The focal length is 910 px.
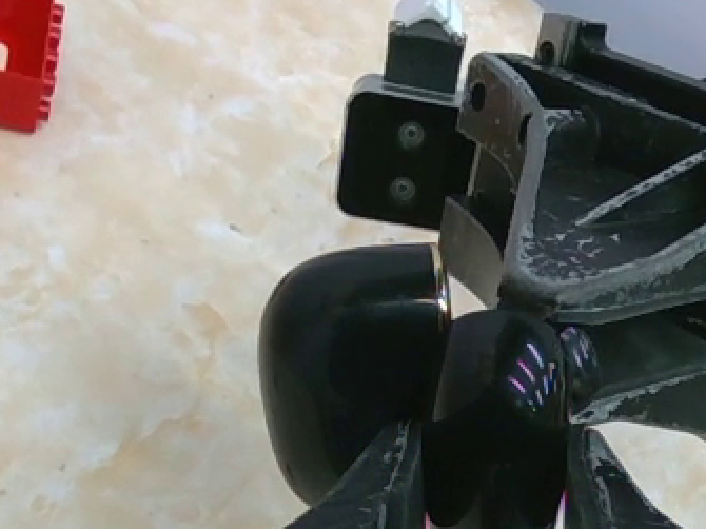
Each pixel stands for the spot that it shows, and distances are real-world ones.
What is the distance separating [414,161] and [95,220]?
0.19 meters

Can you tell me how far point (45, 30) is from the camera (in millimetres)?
450

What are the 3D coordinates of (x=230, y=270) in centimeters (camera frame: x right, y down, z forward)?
(-5.4, 0.4, 43.3)

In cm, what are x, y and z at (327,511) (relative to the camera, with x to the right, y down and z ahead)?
(-0.3, 2.8, 10.4)

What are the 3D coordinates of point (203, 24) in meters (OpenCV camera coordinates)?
(-0.081, -0.133, 0.536)

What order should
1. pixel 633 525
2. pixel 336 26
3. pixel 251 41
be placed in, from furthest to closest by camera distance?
1. pixel 336 26
2. pixel 251 41
3. pixel 633 525

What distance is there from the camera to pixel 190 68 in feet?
1.67

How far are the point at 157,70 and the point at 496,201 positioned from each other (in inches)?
11.58

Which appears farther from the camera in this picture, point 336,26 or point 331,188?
point 336,26

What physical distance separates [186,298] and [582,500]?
32.4 cm

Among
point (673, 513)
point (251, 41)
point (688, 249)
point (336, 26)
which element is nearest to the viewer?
point (688, 249)

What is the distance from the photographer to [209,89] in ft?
1.66

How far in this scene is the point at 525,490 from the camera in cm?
12.7

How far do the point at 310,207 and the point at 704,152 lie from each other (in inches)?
11.98

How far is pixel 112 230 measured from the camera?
1.386ft

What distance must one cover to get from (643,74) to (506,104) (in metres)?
0.04

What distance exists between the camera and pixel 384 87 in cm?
28.6

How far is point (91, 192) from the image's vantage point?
0.43m

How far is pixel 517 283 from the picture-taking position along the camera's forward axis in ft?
0.47

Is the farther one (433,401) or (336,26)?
(336,26)

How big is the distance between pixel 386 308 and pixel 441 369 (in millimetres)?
13

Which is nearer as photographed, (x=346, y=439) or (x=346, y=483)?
(x=346, y=483)

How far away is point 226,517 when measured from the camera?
1.168 ft
